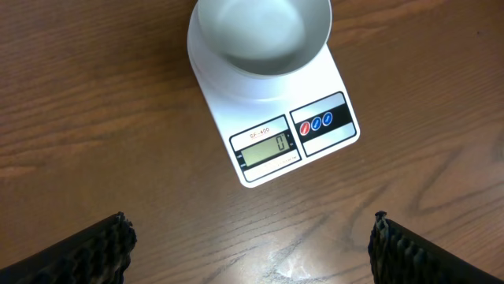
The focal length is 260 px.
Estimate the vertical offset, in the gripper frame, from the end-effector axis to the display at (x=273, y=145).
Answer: down: 5.6 centimeters
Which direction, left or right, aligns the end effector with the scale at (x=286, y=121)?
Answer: right
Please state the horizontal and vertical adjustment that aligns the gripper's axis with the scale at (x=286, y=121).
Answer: right: 3.6 centimeters and down: 3.2 centimeters
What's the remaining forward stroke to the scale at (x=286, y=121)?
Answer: 19.6 centimeters
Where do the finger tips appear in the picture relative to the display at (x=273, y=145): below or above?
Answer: below
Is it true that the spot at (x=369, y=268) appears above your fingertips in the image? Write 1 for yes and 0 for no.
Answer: 0
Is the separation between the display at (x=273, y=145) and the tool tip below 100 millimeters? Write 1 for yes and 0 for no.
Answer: 0
